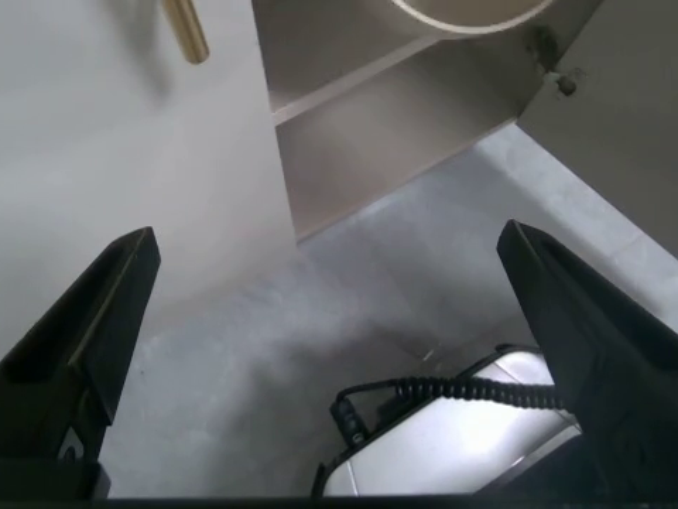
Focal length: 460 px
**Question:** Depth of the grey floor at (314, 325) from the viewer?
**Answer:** ~28.2 inches.

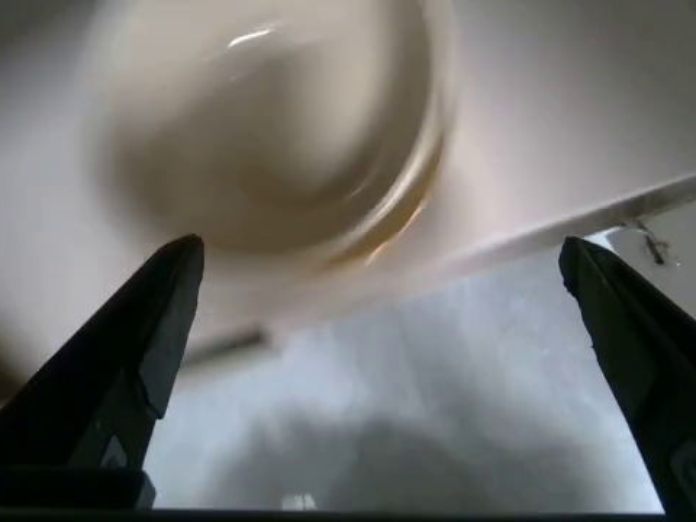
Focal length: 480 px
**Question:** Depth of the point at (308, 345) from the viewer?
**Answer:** ~27.2 inches.

